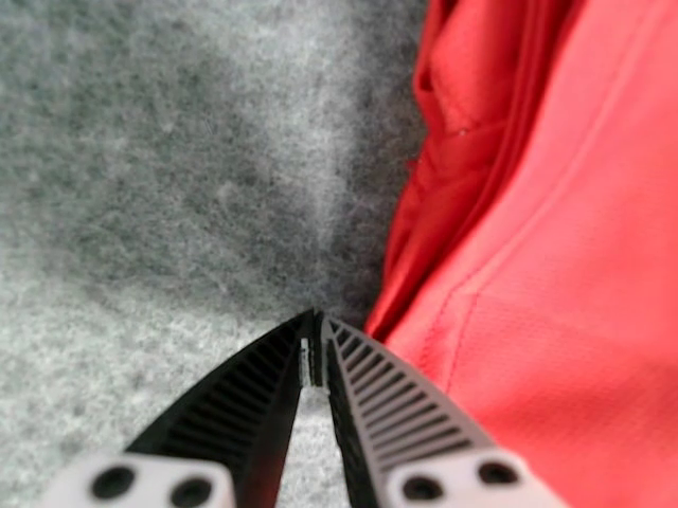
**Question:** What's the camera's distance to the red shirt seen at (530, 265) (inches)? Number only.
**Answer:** 4.8

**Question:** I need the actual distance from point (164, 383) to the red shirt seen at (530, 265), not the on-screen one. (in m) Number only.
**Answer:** 0.098

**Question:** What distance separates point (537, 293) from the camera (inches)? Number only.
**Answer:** 4.9

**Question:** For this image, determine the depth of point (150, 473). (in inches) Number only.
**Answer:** 2.8

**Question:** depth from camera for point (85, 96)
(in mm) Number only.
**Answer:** 106

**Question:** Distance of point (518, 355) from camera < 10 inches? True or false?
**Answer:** true

